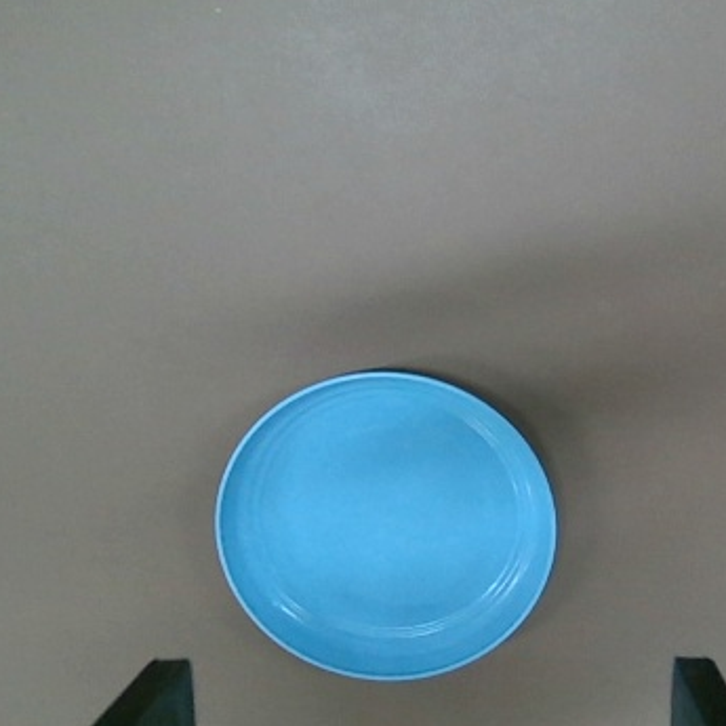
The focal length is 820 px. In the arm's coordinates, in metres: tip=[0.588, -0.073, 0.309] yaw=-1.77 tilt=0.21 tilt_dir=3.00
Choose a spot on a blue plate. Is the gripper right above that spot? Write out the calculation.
Blue plate: pixel (388, 508)
Spot straight below the gripper: (460, 316)
Offset right in the image ≈ -0.047 m
Offset up in the image ≈ -0.116 m
Image right, in the arm's axes = (cos(yaw), sin(yaw)) = (cos(-1.77), sin(-1.77)) = (-0.198, -0.980)
Image up, in the arm's axes = (-sin(yaw), cos(yaw)) = (0.980, -0.198)
Move = offset right × image right + offset up × image up = -0.047 × (-0.198, -0.980) + (-0.116) × (0.980, -0.198) = (-0.104, 0.069) m
Goal = tip + move = (0.588, -0.073) + (-0.104, 0.069) = (0.484, -0.004) m
Length of the move = √((-0.104)² + 0.069²) = 0.125 m
Lined up (within 0.02 m)? 0.125 ≥ 0.02, so no
